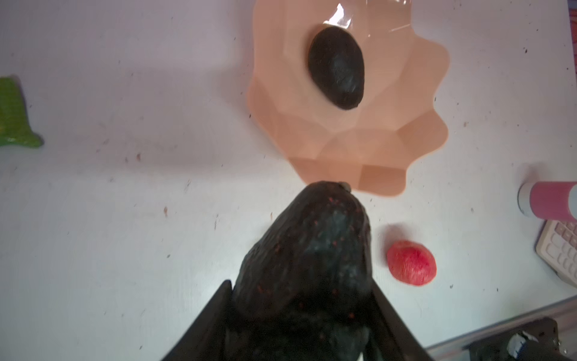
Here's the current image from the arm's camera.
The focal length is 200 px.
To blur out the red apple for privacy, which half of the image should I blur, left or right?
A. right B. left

A.

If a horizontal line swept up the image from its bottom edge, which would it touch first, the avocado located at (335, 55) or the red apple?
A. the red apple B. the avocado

A.

